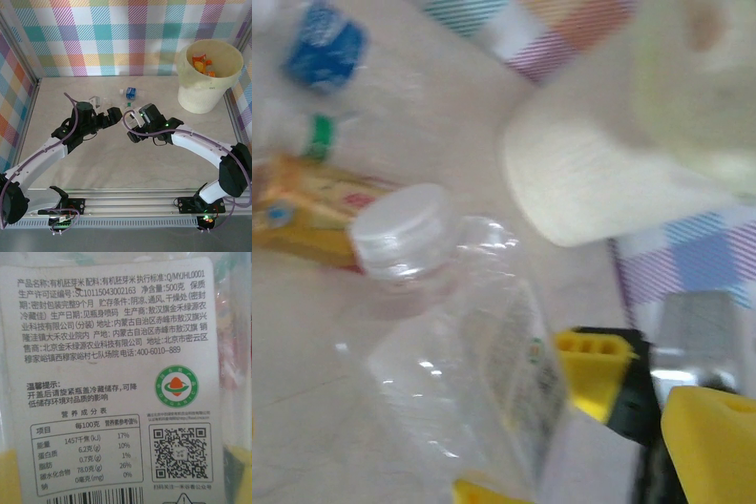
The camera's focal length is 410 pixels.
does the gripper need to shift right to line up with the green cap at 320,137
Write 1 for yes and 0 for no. 0
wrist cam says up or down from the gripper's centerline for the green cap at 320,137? up
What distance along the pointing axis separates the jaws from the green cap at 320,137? 0.241 m
